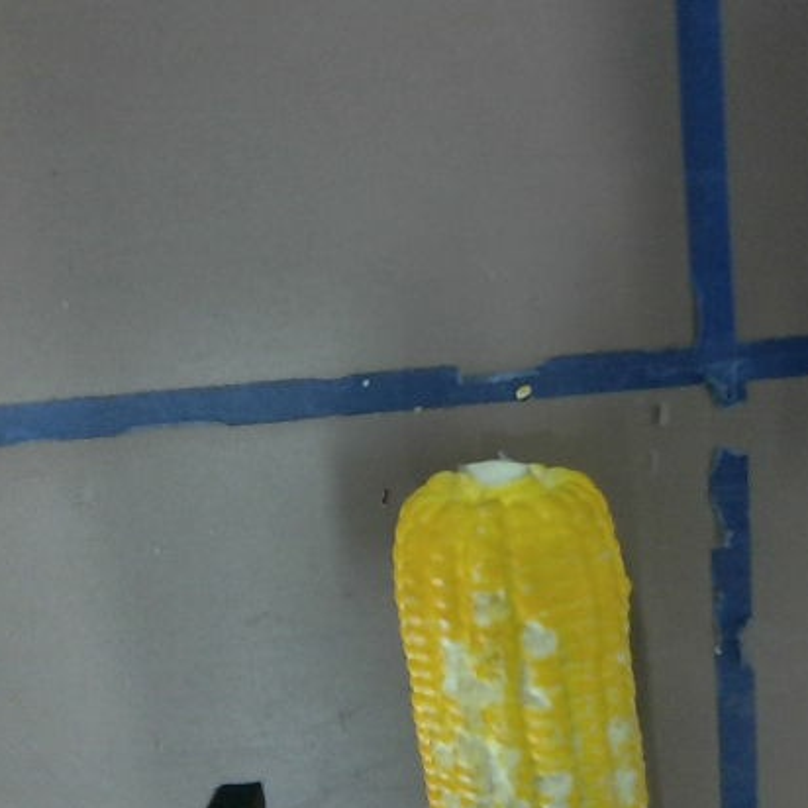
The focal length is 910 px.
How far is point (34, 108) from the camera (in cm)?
19.2
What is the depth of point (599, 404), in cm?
20.8
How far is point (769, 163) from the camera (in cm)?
19.6
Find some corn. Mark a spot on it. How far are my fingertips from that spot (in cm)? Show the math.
Where the fingertips would meet: at (536, 799), depth ≈ 16.0 cm
Corn: at (510, 577), depth ≈ 17.0 cm
Forward = object depth - fingertip depth = 17.0 - 16.0 = 1.0 cm
Right of the fingertips ≈ -0.4 cm
Down from the fingertips ≈ -3.8 cm
Total distance = √(forward² + right² + down²) = √(1.0² + (-0.4)² + (-3.8)²) = 3.9 cm
